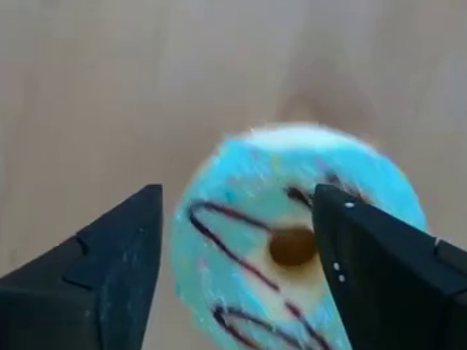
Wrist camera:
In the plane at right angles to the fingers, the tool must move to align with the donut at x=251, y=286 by 1.0cm right and 3.6cm down.
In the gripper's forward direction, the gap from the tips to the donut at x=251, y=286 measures 1.2cm.
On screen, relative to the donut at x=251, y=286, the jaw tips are higher.
